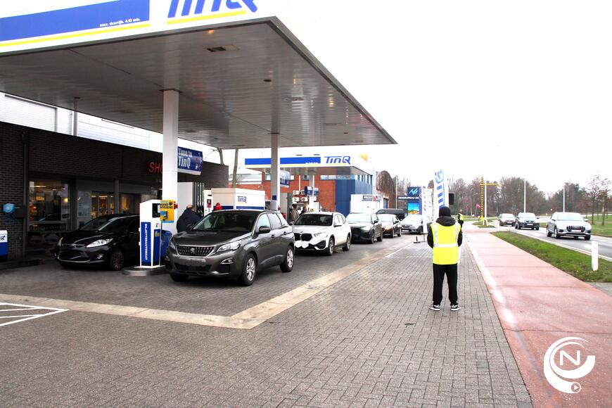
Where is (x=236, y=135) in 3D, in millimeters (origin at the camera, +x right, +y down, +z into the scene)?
(-3432, -3397, 22594)

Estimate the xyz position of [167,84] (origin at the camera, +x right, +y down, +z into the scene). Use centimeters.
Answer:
(-405, -348, 1331)

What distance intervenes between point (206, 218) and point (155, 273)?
6.55 feet

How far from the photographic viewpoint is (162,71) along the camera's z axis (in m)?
12.0

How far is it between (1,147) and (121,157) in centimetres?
514

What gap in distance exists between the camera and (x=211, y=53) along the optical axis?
10477 millimetres

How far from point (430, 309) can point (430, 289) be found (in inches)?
84.5

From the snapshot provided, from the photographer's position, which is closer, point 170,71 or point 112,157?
point 170,71

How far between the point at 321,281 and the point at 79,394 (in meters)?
7.04

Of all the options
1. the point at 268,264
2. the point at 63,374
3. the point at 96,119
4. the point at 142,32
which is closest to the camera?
the point at 63,374

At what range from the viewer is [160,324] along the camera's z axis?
6570mm

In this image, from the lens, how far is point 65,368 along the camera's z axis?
4.72 m

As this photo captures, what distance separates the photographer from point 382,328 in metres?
6.45

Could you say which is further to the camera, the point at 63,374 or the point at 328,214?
the point at 328,214

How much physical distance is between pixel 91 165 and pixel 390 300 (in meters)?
13.1

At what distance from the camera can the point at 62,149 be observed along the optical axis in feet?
51.2

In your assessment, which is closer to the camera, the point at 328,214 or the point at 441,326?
the point at 441,326

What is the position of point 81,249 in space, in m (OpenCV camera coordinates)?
(-5.79, 1.17, 11.76)

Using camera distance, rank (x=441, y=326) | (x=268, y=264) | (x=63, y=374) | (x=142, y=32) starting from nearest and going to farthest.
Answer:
(x=63, y=374) → (x=441, y=326) → (x=142, y=32) → (x=268, y=264)

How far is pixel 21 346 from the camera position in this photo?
215 inches

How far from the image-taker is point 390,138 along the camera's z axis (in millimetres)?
21688

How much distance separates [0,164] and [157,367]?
11.9m

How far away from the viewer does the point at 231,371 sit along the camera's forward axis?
470 centimetres
